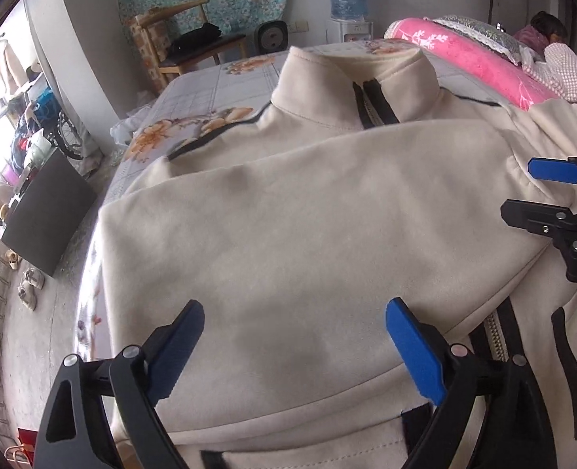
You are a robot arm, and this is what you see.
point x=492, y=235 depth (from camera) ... 12.1 centimetres
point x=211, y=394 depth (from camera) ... 9.8 centimetres
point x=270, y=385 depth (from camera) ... 10.0 centimetres
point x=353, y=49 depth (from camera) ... 37.0 centimetres
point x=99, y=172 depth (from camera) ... 117.6 centimetres
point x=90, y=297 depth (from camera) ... 15.1 centimetres
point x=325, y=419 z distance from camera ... 8.9 centimetres
